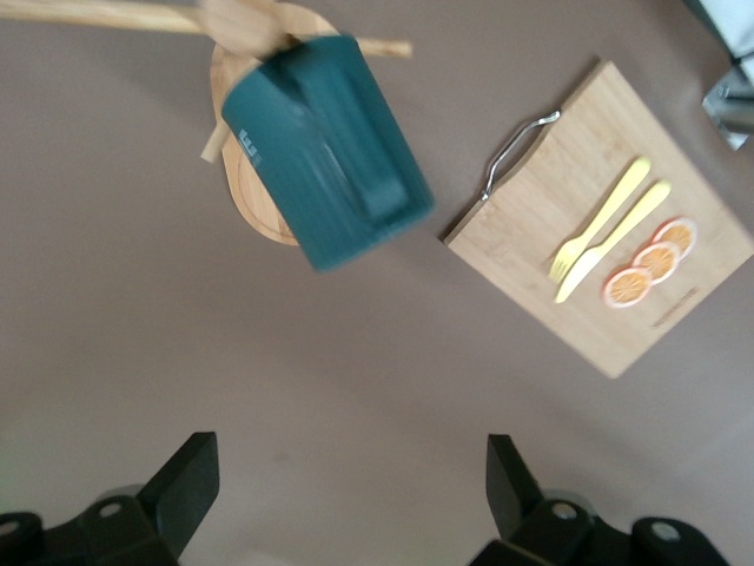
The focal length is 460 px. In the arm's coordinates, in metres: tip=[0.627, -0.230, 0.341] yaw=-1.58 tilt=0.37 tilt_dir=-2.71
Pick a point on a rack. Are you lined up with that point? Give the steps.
Rack: pixel (255, 199)
Spot straight below the gripper: (314, 213)
Gap right in the picture ≈ -0.057 m
Gap up in the picture ≈ 0.019 m
Picture right, in the arm's axes = (cos(yaw), sin(yaw)) = (cos(-1.58), sin(-1.58)) = (-0.009, -1.000)
Picture up, in the arm's axes = (-sin(yaw), cos(yaw)) = (1.000, -0.009)
Move = gap right × picture right + gap up × picture up = -0.057 × (-0.009, -1.000) + 0.019 × (1.000, -0.009) = (0.020, 0.057) m
Goal = tip + move = (0.627, -0.230) + (0.020, 0.057) = (0.647, -0.173) m
Length of the move = √(0.020² + 0.057²) = 0.060 m
Lined up (within 0.02 m)? 0.060 ≥ 0.02, so no
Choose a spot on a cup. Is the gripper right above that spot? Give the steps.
Cup: pixel (330, 146)
Spot straight below the gripper: (314, 213)
Gap right in the picture ≈ 0.004 m
Gap up in the picture ≈ 0.099 m
Picture right, in the arm's axes = (cos(yaw), sin(yaw)) = (cos(-1.58), sin(-1.58)) = (-0.009, -1.000)
Picture up, in the arm's axes = (-sin(yaw), cos(yaw)) = (1.000, -0.009)
Move = gap right × picture right + gap up × picture up = 0.004 × (-0.009, -1.000) + 0.099 × (1.000, -0.009) = (0.099, -0.005) m
Goal = tip + move = (0.627, -0.230) + (0.099, -0.005) = (0.726, -0.235) m
Length of the move = √(0.099² + (-0.005)²) = 0.099 m
Lined up (within 0.02 m)? 0.099 ≥ 0.02, so no
